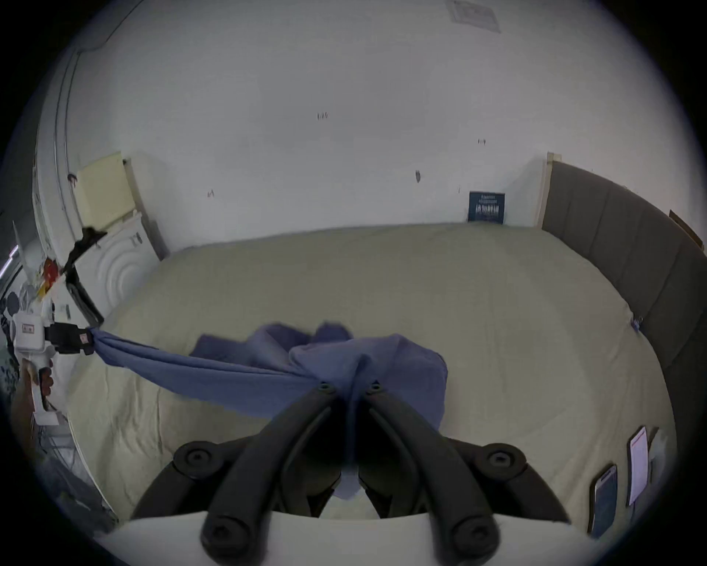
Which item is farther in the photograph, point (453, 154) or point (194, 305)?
point (453, 154)

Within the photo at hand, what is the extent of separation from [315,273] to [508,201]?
86.0cm

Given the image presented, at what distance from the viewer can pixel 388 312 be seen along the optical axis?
16.02 inches

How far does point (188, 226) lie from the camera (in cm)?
96.3

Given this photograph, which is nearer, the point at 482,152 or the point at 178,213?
the point at 482,152

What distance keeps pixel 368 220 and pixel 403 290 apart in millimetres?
491

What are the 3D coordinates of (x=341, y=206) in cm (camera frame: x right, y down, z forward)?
(-5.1, -32.2, 83.5)

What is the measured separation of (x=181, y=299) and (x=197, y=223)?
63.8cm

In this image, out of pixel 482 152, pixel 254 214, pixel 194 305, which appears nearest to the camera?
pixel 194 305

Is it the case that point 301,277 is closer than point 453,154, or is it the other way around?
point 301,277

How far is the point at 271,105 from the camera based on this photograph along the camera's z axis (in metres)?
0.593

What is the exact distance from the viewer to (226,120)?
61.8 centimetres

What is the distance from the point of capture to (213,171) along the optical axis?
2.521ft

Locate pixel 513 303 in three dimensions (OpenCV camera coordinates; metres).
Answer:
(0.341, 0.043, 0.361)

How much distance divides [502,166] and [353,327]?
2.840 feet

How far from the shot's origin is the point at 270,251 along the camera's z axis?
2.419 ft

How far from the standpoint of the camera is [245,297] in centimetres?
50.9

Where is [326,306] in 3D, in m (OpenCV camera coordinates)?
(-0.060, 0.048, 0.448)

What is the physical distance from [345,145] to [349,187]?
17.3 centimetres

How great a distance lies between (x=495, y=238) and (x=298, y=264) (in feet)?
2.186

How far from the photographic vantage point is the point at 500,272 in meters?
0.455

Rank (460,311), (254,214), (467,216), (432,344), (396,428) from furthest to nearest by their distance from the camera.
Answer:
(254,214) > (467,216) > (460,311) > (432,344) > (396,428)

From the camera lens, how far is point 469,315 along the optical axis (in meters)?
0.364
